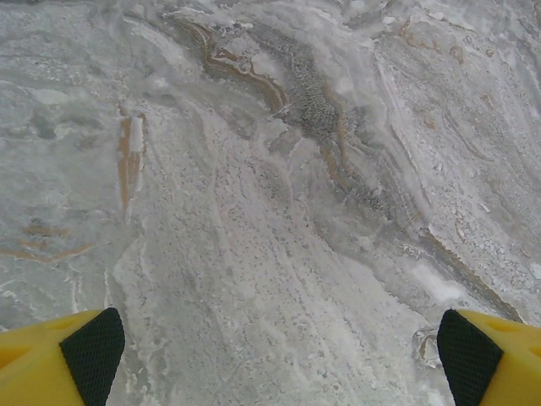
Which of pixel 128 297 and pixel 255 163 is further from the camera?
pixel 255 163

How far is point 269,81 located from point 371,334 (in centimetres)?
15.8

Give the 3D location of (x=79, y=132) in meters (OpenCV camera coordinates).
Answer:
(-0.098, -0.036, 0.166)

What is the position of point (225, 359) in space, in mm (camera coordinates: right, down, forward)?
(-23, 73, 156)

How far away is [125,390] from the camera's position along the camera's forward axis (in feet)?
0.47

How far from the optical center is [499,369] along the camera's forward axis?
6.8cm

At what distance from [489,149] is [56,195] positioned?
0.27m

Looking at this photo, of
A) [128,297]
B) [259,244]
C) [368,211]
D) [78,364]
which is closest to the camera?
[78,364]

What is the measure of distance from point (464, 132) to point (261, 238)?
0.17 metres

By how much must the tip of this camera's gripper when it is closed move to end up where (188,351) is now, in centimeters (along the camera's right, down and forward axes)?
(-4.1, 3.4, 6.0)

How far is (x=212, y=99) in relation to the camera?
19.0 cm

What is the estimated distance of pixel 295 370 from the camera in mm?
163

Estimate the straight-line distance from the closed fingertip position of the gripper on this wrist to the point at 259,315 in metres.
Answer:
0.08

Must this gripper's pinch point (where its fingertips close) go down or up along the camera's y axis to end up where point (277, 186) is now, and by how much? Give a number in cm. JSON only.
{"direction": "up", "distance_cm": 4.5}

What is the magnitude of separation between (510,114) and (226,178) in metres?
0.23

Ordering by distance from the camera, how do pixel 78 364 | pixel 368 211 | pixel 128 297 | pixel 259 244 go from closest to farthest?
1. pixel 78 364
2. pixel 128 297
3. pixel 259 244
4. pixel 368 211

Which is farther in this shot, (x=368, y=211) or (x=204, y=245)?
(x=368, y=211)

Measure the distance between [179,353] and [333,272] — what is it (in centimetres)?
8.7

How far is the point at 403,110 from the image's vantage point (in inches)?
8.87

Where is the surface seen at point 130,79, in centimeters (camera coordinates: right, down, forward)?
(-7.9, -6.8, 18.0)

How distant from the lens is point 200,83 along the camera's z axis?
7.51 inches

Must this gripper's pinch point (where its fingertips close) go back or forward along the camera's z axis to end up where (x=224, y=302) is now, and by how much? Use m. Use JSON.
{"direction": "forward", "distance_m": 0.070}

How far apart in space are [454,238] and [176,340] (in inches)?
6.84

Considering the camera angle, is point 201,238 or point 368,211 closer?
point 201,238

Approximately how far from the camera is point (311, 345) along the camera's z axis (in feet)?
0.55

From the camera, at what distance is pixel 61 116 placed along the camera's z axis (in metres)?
0.17

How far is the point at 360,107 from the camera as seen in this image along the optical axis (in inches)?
8.51
